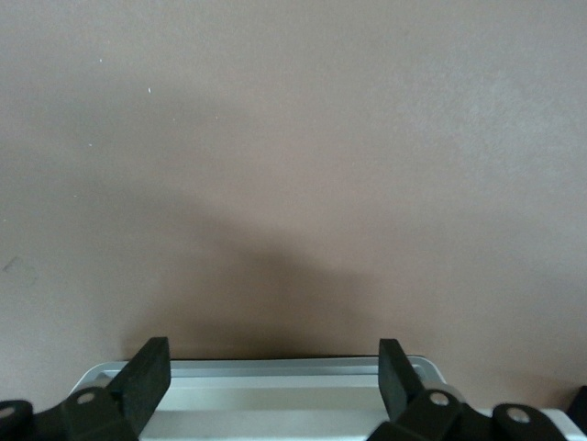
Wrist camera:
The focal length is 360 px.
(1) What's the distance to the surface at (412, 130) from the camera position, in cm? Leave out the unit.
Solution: 24.2
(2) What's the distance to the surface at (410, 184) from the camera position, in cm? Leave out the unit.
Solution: 25.4
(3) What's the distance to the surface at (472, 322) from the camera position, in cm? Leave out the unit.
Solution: 28.8
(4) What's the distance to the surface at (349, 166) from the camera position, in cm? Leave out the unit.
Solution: 25.1
